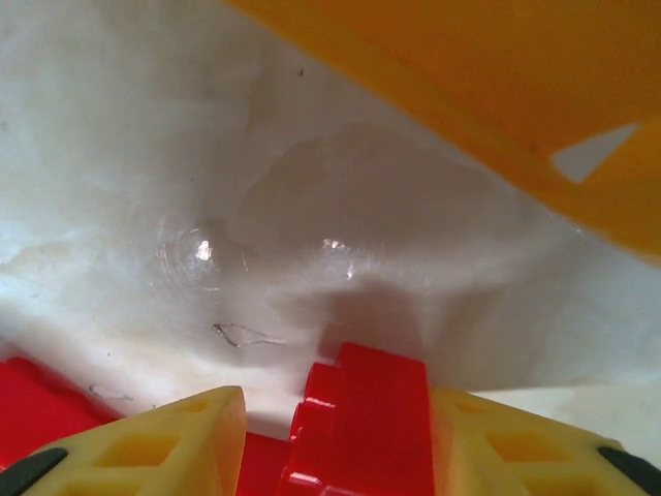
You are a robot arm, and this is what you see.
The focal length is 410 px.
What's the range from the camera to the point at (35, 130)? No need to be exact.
roughly 7 centimetres
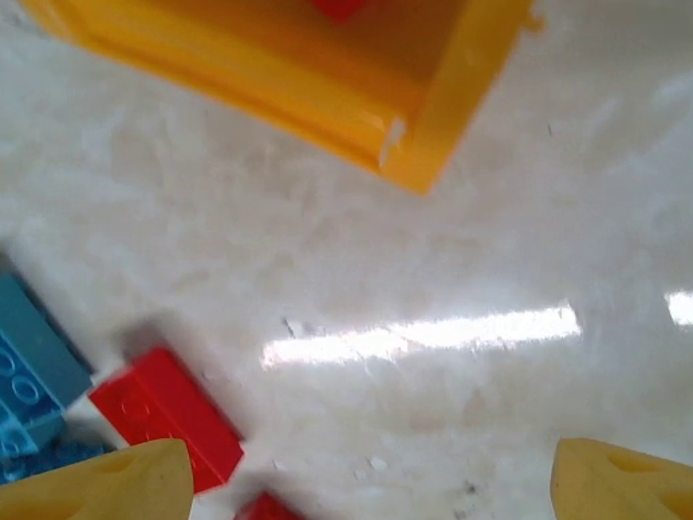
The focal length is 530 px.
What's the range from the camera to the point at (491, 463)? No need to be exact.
roughly 21 centimetres
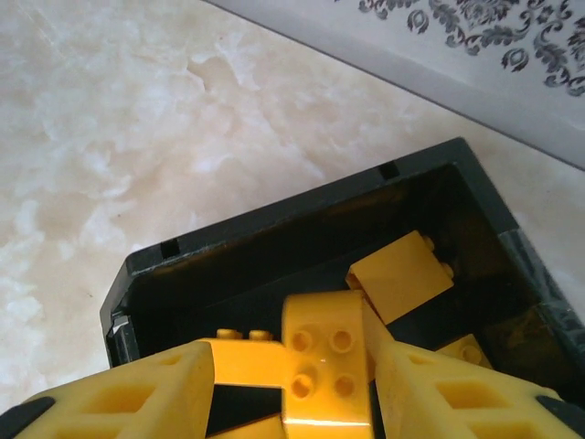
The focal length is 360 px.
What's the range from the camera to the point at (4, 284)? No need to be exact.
roughly 22 centimetres
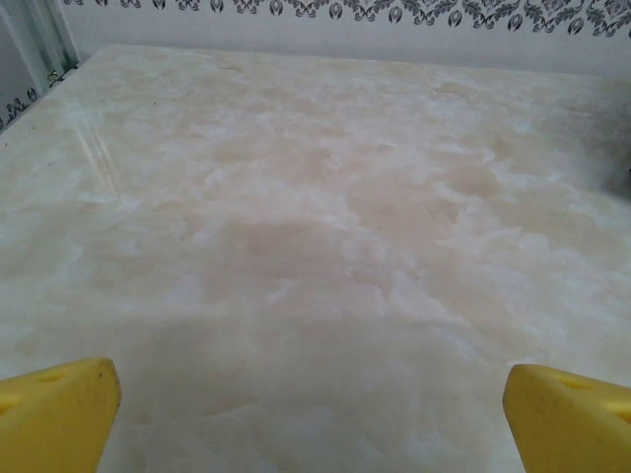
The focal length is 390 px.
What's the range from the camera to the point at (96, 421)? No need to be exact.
roughly 9 centimetres
